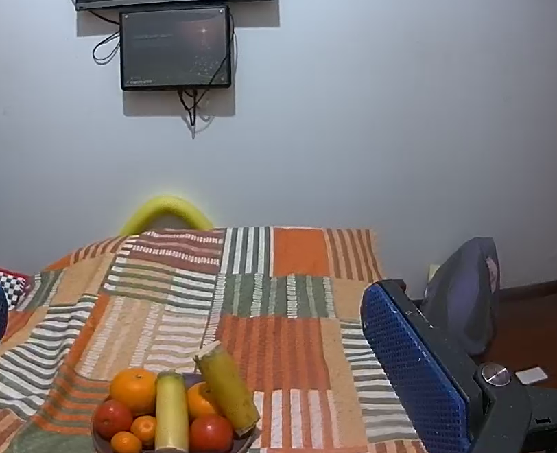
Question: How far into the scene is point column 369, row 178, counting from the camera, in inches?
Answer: The camera is 63.7 inches from point column 369, row 178.

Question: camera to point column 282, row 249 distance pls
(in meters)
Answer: 0.891 meters, roughly.

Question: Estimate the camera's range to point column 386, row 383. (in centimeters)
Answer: Maybe 56.0 centimeters.

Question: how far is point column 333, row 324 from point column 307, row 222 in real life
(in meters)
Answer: Straight line: 0.958 meters.

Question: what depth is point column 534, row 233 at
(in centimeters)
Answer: 179.5 centimeters from the camera.

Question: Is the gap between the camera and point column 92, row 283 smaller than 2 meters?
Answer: yes

